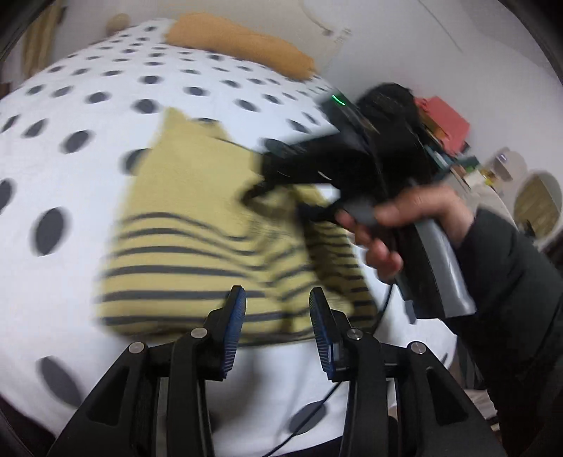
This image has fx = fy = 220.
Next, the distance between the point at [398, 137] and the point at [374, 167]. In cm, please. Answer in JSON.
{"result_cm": 2.7}
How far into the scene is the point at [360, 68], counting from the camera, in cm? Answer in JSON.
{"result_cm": 140.6}
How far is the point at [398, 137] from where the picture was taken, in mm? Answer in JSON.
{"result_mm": 112}
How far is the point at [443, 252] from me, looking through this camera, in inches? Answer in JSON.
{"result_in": 4.1}
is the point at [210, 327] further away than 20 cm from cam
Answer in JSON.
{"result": false}
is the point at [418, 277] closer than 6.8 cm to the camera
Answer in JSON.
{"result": false}
